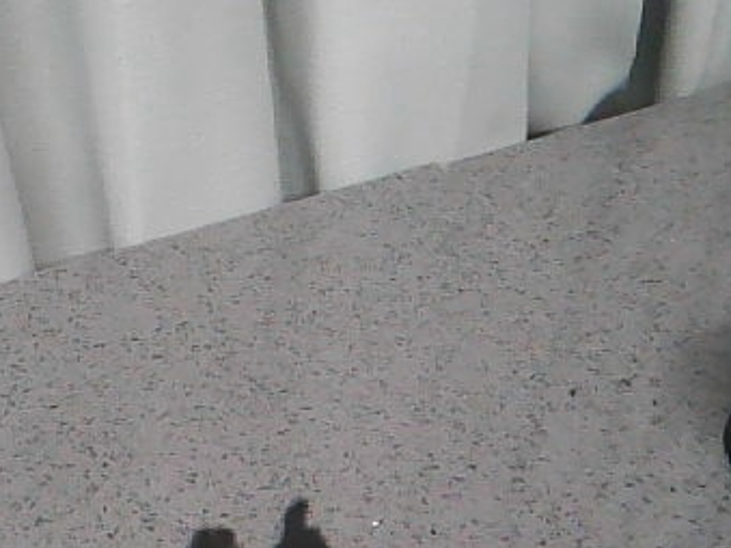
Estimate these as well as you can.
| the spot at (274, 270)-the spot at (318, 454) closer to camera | the spot at (318, 454) |
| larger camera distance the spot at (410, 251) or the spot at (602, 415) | the spot at (410, 251) |
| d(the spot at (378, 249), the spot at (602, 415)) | 13.7 centimetres |
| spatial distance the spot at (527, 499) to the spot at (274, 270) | 16.5 centimetres |
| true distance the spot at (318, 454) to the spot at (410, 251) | 13.9 centimetres |
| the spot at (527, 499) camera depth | 39.3 centimetres |
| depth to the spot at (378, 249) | 51.1 centimetres |
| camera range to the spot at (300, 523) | 37.7 centimetres |
